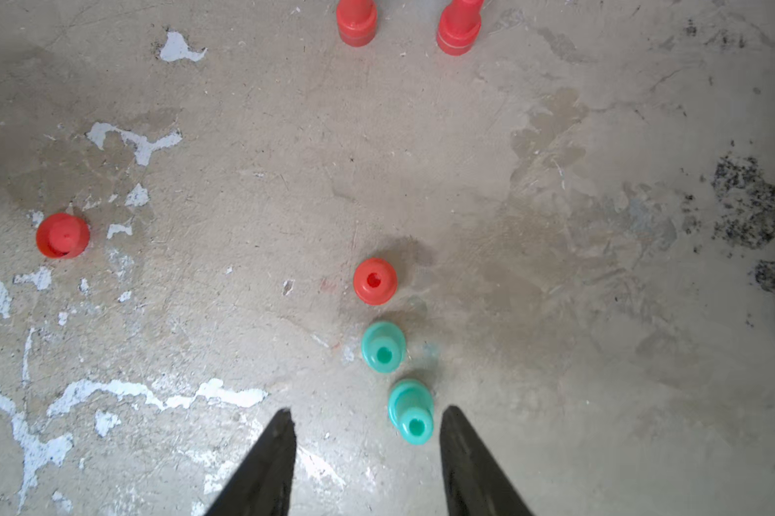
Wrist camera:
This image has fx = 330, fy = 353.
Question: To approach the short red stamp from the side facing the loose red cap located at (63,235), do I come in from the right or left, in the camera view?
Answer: left

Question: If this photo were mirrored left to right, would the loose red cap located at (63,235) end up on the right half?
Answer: yes

